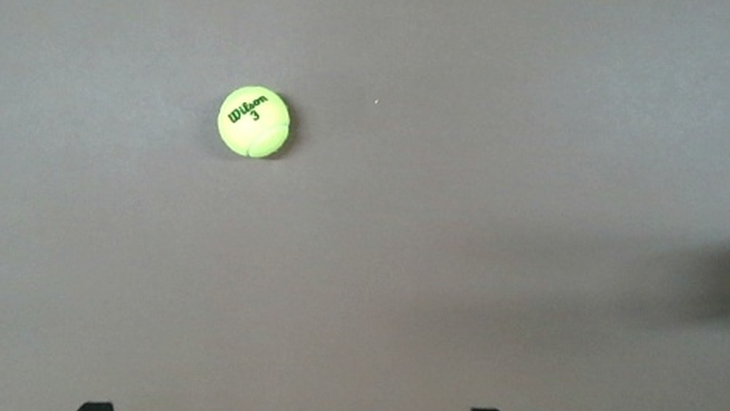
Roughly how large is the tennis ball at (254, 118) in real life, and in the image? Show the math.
Actual span ~ 6.8 cm
Endpoints: (254, 86), (254, 157)
Apparent span = 157 - 86 = 71 px
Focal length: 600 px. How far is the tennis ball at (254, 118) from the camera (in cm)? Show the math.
Depth = focal length * actual span / apparent span = 600 * 6.8 / 71 = 57.5 cm
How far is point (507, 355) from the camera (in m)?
0.633
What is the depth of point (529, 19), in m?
0.601
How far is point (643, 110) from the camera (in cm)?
60.4
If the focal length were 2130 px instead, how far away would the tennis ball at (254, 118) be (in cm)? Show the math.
Depth = focal length * actual span / apparent span = 2130 * 6.8 / 71 = 204.0 cm
